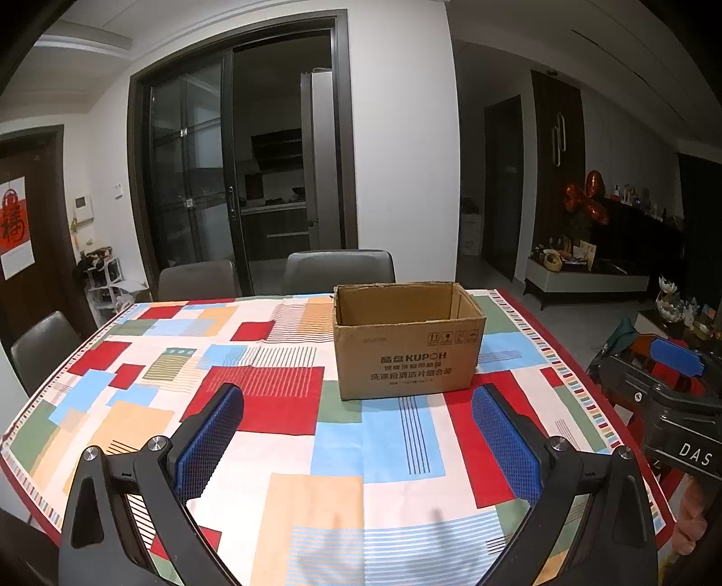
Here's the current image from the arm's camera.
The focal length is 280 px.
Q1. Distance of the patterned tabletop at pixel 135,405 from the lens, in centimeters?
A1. 41.1 centimeters

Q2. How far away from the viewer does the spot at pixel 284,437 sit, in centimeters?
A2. 38.6 centimeters

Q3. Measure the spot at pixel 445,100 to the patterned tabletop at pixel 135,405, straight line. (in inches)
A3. 71.3 inches

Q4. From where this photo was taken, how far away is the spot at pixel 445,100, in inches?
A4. 45.9 inches

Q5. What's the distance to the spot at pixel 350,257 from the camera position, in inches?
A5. 35.9 inches

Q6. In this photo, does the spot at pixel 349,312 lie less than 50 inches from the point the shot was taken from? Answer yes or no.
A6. Yes

